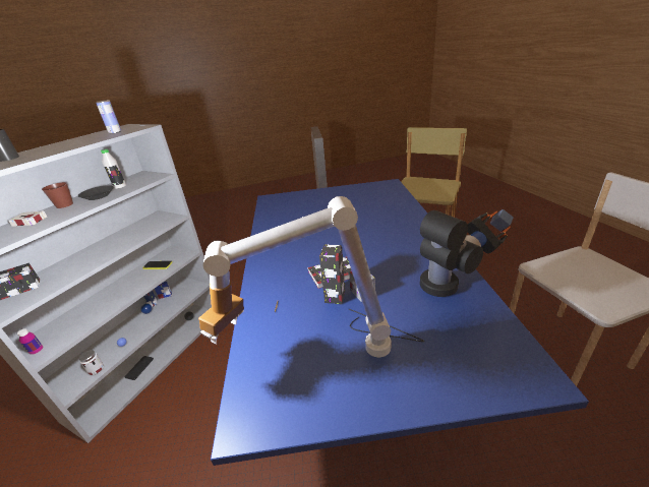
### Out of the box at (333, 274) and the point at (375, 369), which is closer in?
the point at (375, 369)

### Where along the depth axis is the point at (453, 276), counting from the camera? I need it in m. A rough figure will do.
around 1.21 metres

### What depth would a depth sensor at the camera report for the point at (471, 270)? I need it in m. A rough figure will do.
around 1.13 metres

